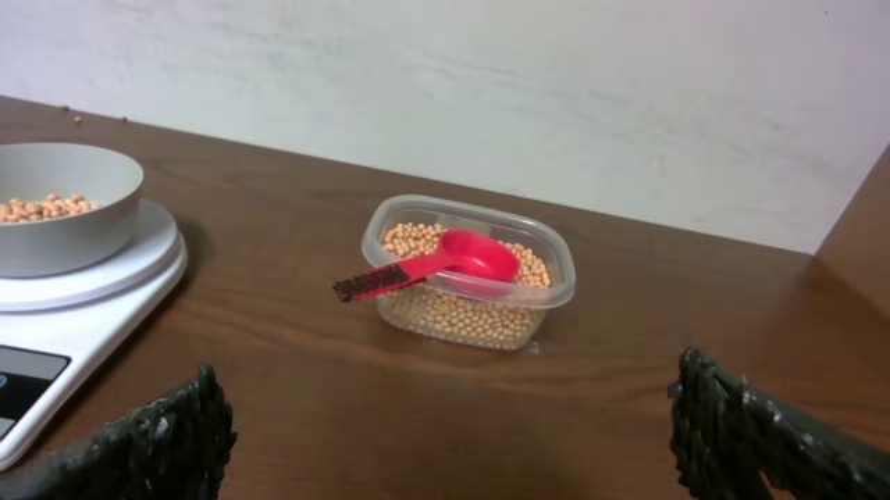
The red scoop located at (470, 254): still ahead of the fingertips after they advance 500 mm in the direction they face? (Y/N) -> N
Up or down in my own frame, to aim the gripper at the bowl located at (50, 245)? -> To aim directly at the bowl located at (50, 245), the end effector must shift, in its own frame, down.
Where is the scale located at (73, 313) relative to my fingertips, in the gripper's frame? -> The hand-frame displacement from the fingertips to the scale located at (73, 313) is 227 mm left, 80 mm down and 160 mm forward.
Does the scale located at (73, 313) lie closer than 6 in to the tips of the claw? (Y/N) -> N
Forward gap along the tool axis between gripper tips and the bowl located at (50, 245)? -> Looks like 162 mm.
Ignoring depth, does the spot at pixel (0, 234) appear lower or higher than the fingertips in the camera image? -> The spot at pixel (0, 234) is higher in the camera image.
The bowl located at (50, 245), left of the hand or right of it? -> left
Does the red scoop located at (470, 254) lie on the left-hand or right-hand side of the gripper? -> The answer is right.
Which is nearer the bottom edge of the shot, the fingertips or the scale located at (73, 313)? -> The fingertips are closer to the bottom edge than the scale located at (73, 313).
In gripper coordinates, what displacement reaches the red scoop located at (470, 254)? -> Move the gripper 22 mm right, 80 mm down and 246 mm forward.
